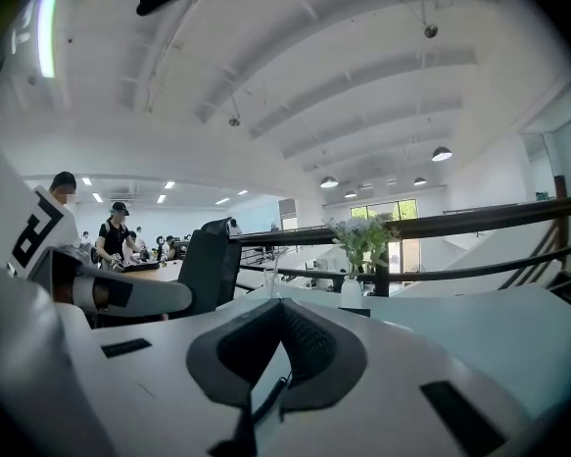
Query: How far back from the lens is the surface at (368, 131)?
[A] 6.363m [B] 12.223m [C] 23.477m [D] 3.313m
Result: D
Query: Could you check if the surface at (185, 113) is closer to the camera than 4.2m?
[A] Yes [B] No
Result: A
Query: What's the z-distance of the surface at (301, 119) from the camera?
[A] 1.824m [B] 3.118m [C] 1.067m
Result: B
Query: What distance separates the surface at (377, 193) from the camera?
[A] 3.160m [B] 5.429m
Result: B
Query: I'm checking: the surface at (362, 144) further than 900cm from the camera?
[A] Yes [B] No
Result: B
